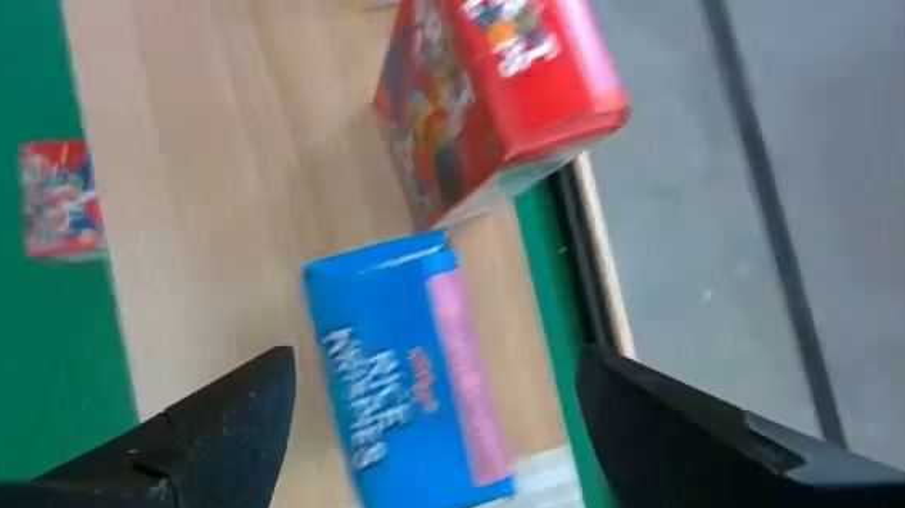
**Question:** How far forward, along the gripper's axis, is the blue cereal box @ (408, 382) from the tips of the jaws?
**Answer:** About 1.9 centimetres, forward only.

